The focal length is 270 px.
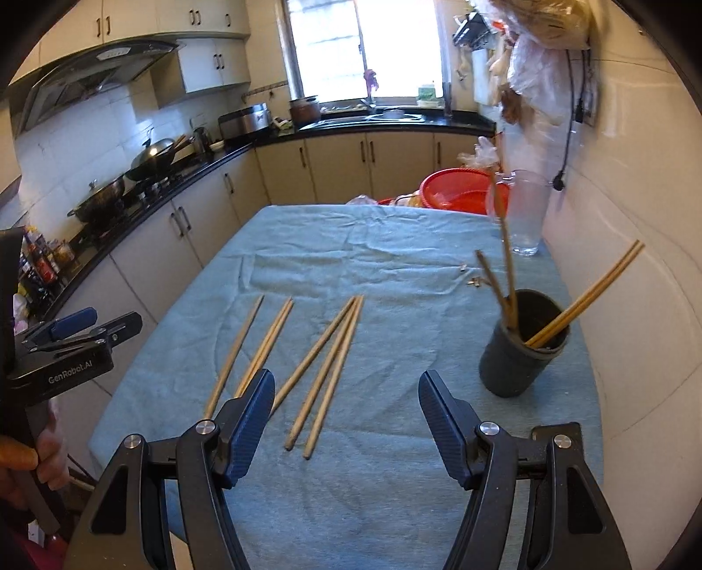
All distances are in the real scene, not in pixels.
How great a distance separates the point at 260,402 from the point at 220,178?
1.503 metres

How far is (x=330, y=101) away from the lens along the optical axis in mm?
1664

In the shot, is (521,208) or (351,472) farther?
(521,208)

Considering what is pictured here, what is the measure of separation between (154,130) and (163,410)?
5.997 feet

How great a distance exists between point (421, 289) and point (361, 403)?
0.200 metres

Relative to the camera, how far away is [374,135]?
4.156ft

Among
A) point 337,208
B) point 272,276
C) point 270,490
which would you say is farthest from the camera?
point 337,208

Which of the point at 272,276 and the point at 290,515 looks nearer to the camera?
the point at 290,515

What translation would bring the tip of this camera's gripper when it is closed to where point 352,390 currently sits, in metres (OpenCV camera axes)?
(0.008, 0.063, 0.169)

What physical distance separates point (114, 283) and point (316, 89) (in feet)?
6.359

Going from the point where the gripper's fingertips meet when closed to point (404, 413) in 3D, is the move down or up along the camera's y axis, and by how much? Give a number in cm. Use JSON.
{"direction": "down", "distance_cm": 8.3}

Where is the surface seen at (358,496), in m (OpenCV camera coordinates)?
(0.012, 0.186, 0.210)

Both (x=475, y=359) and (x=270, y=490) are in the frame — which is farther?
(x=475, y=359)

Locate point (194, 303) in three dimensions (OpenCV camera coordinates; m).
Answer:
(-0.275, 0.001, 0.437)

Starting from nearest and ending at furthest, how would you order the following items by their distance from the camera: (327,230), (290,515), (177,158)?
(290,515)
(327,230)
(177,158)

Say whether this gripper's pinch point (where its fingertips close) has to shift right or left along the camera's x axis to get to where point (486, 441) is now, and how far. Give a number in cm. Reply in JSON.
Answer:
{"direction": "right", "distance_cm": 4.3}

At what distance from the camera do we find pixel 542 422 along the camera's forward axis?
0.736 feet

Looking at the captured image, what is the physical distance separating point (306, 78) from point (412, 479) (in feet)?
7.831

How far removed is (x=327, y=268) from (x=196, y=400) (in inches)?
11.72

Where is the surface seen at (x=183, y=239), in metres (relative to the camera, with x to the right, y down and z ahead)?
(-0.765, -0.301, 1.085)

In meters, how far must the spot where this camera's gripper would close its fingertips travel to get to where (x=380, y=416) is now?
0.170

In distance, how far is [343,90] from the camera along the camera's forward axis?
1.585 meters

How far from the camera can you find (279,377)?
0.319 metres

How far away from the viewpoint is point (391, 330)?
0.352m

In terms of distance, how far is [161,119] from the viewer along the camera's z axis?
1.159 meters

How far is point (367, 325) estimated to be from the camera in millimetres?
363

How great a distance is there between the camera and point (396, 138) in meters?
1.243
